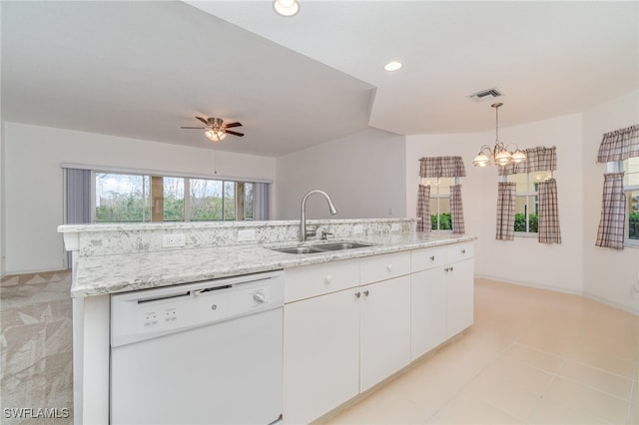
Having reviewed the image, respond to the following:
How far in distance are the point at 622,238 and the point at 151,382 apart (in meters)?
4.70

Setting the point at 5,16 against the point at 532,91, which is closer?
the point at 5,16

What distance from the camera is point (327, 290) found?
56.7 inches

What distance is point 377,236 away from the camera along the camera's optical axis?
8.41 ft

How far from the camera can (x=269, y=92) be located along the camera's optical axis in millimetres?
3418

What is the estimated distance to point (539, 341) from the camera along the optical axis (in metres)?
2.39

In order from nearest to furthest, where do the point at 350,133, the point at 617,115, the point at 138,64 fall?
1. the point at 138,64
2. the point at 617,115
3. the point at 350,133

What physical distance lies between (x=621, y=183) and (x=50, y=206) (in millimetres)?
8544

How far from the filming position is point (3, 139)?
454cm

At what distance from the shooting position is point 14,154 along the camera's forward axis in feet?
15.3

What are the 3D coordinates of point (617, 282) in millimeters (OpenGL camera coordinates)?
(3544, -837, -3264)

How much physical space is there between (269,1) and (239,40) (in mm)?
805

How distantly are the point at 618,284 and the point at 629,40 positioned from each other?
274 cm

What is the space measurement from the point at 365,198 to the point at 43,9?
4691 millimetres

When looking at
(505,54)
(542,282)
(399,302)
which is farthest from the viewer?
(542,282)

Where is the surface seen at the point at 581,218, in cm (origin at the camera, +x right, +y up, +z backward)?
(356, -9, -373)

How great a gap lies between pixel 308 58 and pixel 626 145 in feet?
12.2

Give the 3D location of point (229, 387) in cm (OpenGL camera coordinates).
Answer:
(-37, -72, -112)

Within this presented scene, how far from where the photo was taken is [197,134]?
209 inches

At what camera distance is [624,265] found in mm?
3199

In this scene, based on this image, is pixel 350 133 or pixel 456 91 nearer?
pixel 456 91

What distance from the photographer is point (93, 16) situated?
6.71 feet

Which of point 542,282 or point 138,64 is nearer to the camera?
point 138,64
